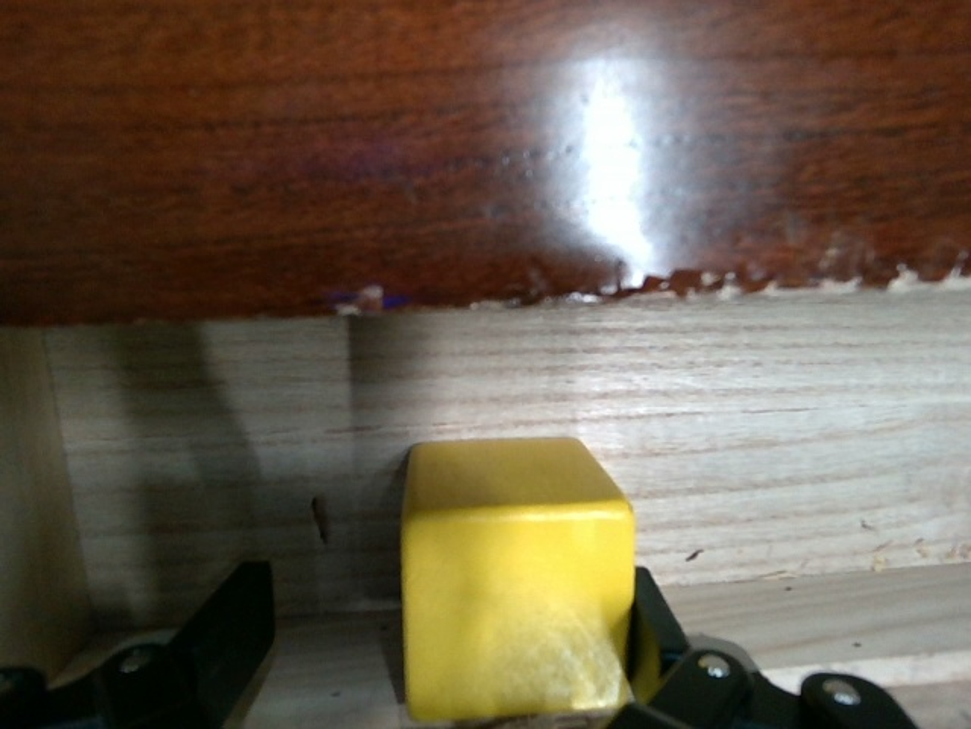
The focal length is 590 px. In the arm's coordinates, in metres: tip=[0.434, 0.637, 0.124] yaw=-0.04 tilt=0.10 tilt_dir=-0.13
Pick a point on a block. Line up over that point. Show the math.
Block: pixel (516, 576)
Spot straight below the gripper: (450, 580)
Error right in the image: about 0.013 m
Error up in the image: about 0.021 m
Image right, in the arm's axes = (cos(yaw), sin(yaw)) = (cos(-0.04), sin(-0.04)) = (0.999, -0.040)
Image up, in the arm's axes = (-sin(yaw), cos(yaw)) = (0.040, 0.999)
Move = error right * image right + error up * image up = 0.013 * (0.999, -0.040) + 0.021 * (0.040, 0.999) = (0.014, 0.020) m
Target = tip + move = (0.434, 0.637) + (0.014, 0.020) = (0.448, 0.657) m
Distance to move = sqrt(0.014^2 + 0.020^2) = 0.024 m
Lined up already (within 0.02 m)? 0.024 >= 0.02, so no
